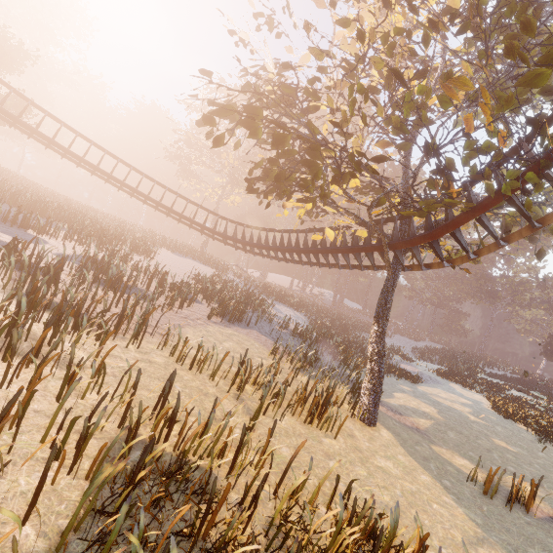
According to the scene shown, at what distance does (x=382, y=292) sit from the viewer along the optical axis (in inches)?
491

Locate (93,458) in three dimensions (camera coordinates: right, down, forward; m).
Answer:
(-2.98, 2.98, 5.16)

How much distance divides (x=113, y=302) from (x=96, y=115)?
87789 mm

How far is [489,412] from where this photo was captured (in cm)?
1994

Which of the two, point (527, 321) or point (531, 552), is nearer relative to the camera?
point (531, 552)

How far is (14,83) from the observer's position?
52032 mm

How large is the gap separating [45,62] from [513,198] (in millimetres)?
60595

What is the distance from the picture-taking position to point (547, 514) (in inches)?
385

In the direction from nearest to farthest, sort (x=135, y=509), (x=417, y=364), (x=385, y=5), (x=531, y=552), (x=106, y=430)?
(x=135, y=509) < (x=106, y=430) < (x=385, y=5) < (x=531, y=552) < (x=417, y=364)

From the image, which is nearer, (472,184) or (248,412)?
(248,412)

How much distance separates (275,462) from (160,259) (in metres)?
24.7

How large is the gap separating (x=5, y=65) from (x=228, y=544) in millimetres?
36847

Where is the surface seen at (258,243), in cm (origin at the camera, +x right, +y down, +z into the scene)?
(-126, -244, 2318)

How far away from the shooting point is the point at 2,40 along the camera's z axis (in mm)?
26024

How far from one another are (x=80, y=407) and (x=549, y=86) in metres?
14.3

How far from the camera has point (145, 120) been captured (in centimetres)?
7146

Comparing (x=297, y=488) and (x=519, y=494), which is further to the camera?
(x=519, y=494)

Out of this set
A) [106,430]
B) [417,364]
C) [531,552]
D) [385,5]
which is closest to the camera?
[106,430]

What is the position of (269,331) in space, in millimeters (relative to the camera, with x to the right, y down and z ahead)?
(-398, 3452, 19627)

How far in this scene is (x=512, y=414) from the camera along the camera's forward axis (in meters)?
20.1

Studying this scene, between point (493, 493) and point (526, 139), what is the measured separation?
10.8 metres

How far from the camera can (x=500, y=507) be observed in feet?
31.1

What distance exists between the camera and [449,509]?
838cm
